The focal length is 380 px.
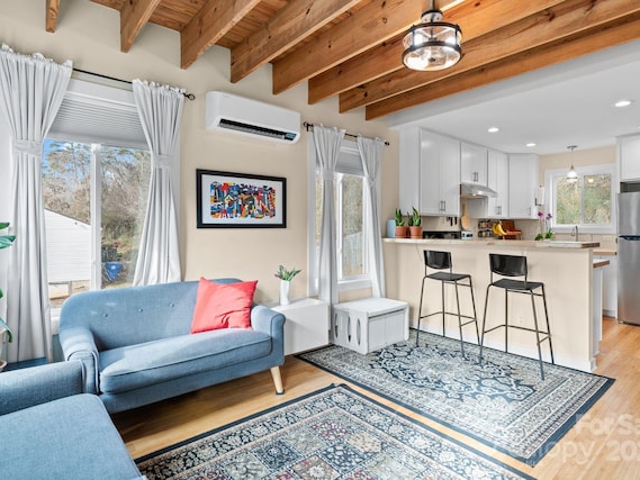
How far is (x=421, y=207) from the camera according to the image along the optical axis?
4604 millimetres

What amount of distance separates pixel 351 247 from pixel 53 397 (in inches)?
125

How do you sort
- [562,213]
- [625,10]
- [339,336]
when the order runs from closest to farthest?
[625,10] < [339,336] < [562,213]

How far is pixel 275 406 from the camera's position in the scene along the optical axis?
104 inches

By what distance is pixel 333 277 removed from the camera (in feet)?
13.0

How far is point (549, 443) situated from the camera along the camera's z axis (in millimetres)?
2141

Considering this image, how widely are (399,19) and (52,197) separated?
2.61 meters

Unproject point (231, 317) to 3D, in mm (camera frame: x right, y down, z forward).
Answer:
(-655, 574, 2839)

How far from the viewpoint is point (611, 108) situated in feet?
12.1

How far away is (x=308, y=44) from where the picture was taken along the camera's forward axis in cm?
317

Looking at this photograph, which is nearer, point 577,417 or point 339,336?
point 577,417

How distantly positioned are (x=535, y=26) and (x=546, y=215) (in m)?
4.43

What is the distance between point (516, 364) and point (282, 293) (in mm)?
2177

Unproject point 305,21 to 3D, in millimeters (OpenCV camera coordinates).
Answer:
(-94, -1426, 2492)

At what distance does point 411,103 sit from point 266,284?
7.77 feet

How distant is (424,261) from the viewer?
4.17 metres

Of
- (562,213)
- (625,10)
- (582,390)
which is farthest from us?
(562,213)

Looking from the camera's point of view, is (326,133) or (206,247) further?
(326,133)

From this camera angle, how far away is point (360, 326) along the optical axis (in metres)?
3.72

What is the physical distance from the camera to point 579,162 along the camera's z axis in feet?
19.1

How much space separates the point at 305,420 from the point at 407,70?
2978 mm

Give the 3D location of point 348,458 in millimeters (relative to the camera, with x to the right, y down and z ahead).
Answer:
(154, 1182, 2059)

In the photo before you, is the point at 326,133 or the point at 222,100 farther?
the point at 326,133
